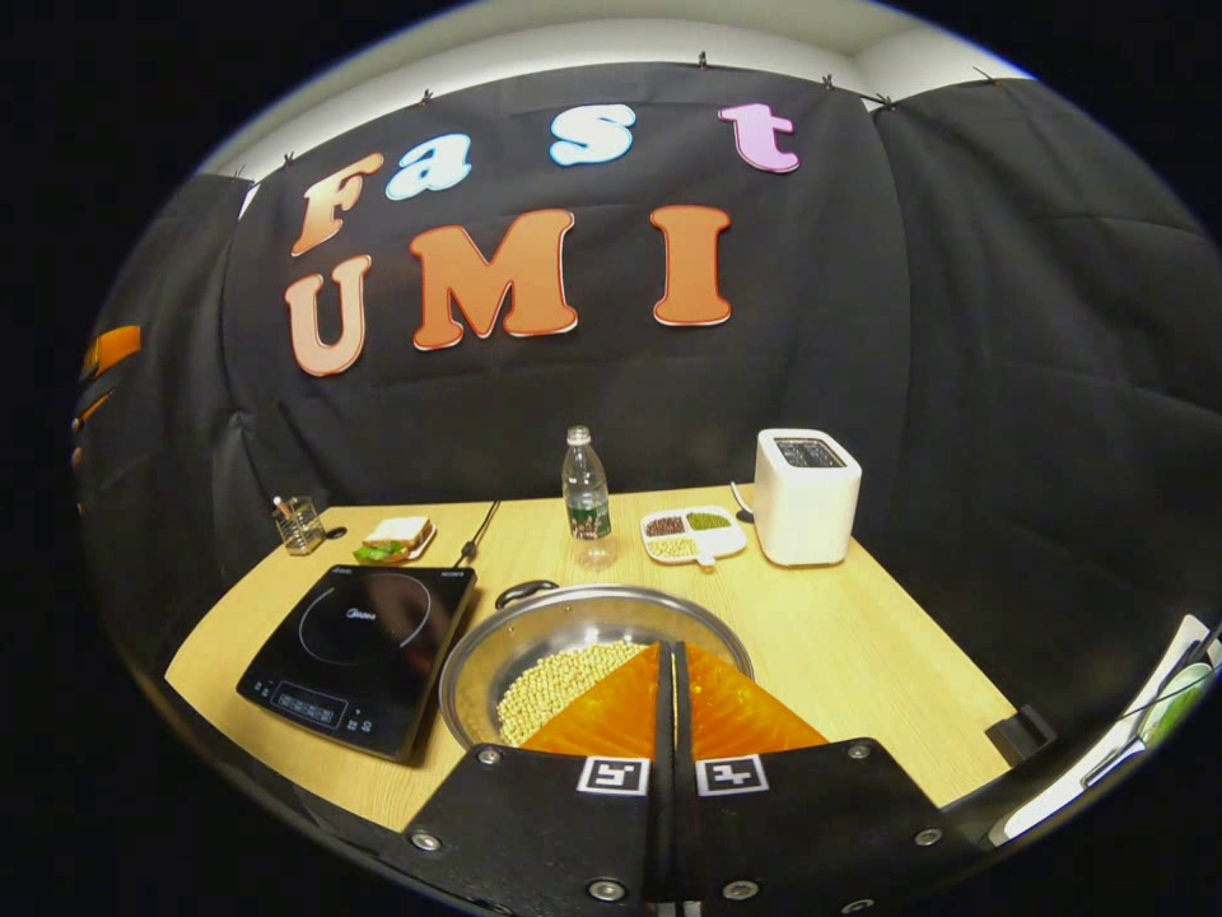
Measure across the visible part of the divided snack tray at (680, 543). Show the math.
Real size ≈ 15.9 cm
Edge pixels: (642, 535), (745, 535)
Apparent size = 745 - 642 = 103 px
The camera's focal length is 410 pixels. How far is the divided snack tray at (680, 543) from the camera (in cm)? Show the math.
Distance = focal length × real size / apparent size = 410 × 15.9 / 103 = 63.3 cm
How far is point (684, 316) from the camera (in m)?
0.760
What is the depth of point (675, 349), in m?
0.783
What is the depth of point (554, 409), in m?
0.791
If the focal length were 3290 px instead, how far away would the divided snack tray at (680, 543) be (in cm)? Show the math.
Distance = focal length × real size / apparent size = 3290 × 15.9 / 103 = 507.9 cm
